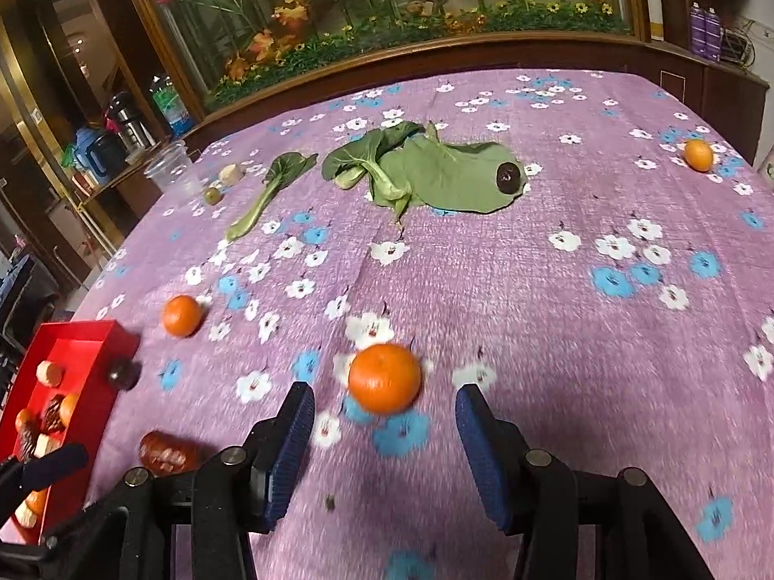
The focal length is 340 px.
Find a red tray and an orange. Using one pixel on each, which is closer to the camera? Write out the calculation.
Red tray: at (89, 340), depth ≈ 27.5 cm
Orange: at (386, 375), depth ≈ 14.3 cm
Comparison: 14.3 < 27.5
Closer: orange
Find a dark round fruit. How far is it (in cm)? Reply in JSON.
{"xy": [506, 172], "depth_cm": 23.0}
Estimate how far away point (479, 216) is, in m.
0.23
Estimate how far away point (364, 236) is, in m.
0.24
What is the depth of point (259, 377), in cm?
19.1
